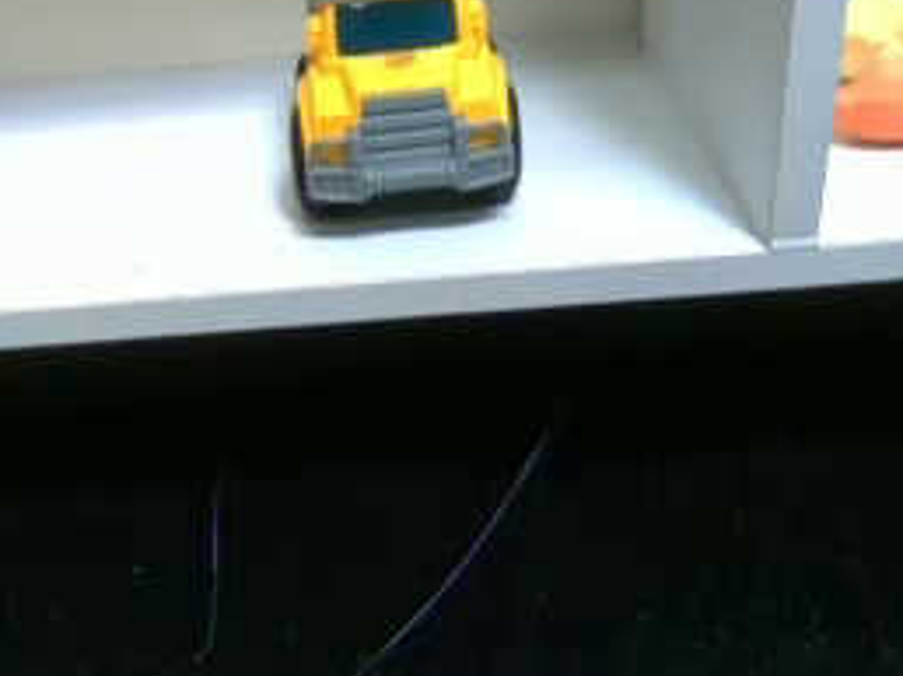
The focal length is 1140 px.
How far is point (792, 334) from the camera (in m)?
0.439
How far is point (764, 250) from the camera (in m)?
0.292
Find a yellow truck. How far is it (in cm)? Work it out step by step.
Position in the image: (407, 106)
Edges: (298, 67), (493, 50)
Apparent span = sqrt((493 - 298)^2 + (67 - 50)^2) = 196 px
Real span: about 5.3 cm
Depth = focal length * real span / apparent span = 1140 * 5.3 / 196 = 30.8 cm
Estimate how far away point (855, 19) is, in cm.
33.8
